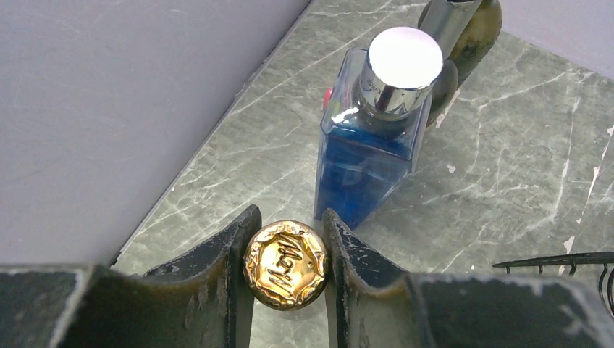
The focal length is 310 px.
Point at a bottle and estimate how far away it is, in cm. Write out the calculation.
Position in the image: (376, 109)
Endpoints: (324, 112), (421, 138)
Apparent size = √((421 - 324)² + (138 - 112)²) = 100 px
Actual size ≈ 5.4 cm
Distance from the camera = focal length · actual size / apparent size = 310 · 5.4 / 100 = 16.7 cm
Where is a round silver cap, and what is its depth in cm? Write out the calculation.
Position in the image: (402, 69)
Endpoints: (387, 119), (413, 28)
Apparent size = √((413 - 387)² + (119 - 28)²) = 95 px
Actual size ≈ 4.2 cm
Distance from the camera = focal length · actual size / apparent size = 310 · 4.2 / 95 = 13.7 cm
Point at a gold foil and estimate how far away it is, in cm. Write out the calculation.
Position in the image: (287, 257)
Endpoints: (286, 220), (286, 309)
Apparent size = 309 - 220 = 89 px
Actual size ≈ 2.8 cm
Distance from the camera = focal length · actual size / apparent size = 310 · 2.8 / 89 = 9.8 cm
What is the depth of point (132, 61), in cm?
30.4
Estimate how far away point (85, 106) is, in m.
0.28
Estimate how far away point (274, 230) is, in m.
0.10
